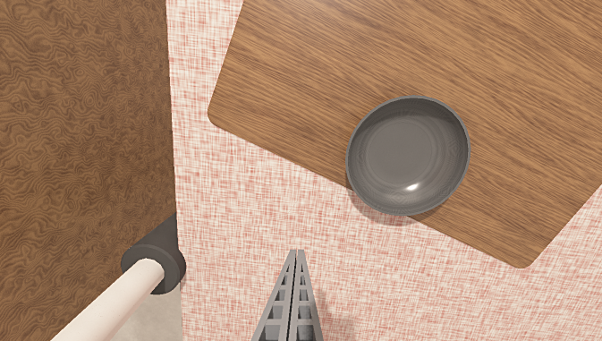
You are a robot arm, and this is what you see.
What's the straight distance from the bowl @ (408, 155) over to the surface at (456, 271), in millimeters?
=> 202
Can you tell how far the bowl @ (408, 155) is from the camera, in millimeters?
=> 347
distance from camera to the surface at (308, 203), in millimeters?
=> 385
